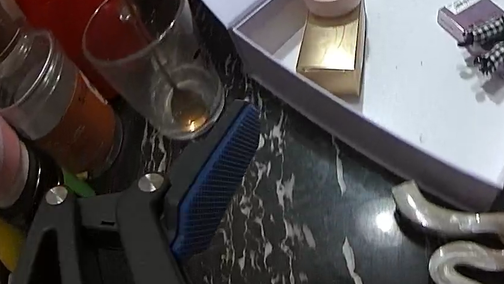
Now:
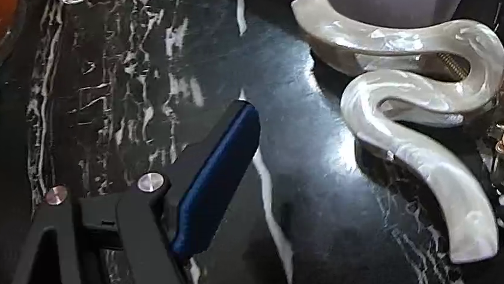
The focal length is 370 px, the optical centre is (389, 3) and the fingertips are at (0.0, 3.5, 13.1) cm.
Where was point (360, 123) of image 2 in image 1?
[441, 278]
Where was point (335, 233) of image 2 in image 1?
out of view
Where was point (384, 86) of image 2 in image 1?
[457, 255]
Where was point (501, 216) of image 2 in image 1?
out of view
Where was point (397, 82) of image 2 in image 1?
[465, 252]
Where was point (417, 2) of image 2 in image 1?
[480, 197]
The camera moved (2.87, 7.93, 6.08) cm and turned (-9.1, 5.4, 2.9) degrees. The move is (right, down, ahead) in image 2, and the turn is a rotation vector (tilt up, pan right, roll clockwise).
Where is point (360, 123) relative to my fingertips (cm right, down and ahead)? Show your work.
Match in image 1: (441, 278)
Lens distortion: too large to triangulate
Depth ~ 12.1 cm
Right of the camera ~ -1.0 cm
Down from the camera ~ 4.1 cm
From the fingertips = (right, down, depth) - fingertips = (-1.0, 4.1, 12.1) - (0.0, 3.5, 13.1) = (-1.0, 0.6, -1.0) cm
Between the fingers? yes
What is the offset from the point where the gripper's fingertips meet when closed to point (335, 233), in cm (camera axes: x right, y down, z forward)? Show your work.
Match in image 1: out of view, so can't triangulate
Depth ~ 12.5 cm
Right of the camera ~ -2.1 cm
Down from the camera ~ 9.1 cm
From the fingertips = (right, down, depth) - fingertips = (-2.1, 9.1, 12.5) - (0.0, 3.5, 13.1) = (-2.1, 5.6, -0.6) cm
Between the fingers? no
